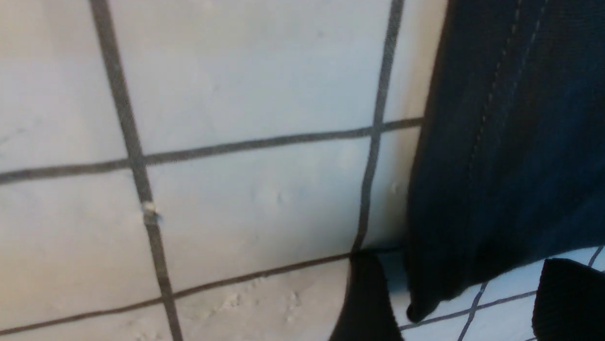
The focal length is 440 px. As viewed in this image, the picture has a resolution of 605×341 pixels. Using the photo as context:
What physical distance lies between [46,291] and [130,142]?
1.62 inches

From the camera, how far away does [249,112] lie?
8.2 cm

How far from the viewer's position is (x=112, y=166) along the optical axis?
0.263 feet

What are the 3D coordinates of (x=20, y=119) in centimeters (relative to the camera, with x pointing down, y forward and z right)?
(-0.8, 7.1, -4.5)

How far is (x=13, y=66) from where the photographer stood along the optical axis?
66mm

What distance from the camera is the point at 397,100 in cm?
9.1

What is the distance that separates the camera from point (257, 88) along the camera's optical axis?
0.262ft

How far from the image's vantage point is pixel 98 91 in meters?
0.072

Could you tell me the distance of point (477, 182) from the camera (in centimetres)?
10.9

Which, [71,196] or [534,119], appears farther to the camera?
[534,119]

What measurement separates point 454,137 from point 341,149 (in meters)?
0.027

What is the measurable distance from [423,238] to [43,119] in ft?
0.293

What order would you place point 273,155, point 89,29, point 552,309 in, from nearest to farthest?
1. point 89,29
2. point 273,155
3. point 552,309

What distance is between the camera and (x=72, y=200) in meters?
0.082

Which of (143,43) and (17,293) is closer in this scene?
(143,43)

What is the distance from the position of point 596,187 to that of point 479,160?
0.048 metres

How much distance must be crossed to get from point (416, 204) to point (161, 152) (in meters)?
0.062

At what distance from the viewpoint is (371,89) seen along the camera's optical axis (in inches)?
3.43

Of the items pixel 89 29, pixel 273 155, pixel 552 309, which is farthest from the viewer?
pixel 552 309

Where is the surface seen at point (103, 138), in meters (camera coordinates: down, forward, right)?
(-0.006, 0.077, -0.035)

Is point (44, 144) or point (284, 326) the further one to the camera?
point (284, 326)

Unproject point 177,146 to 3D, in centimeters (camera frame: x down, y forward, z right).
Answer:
(-0.5, 8.2, -2.3)
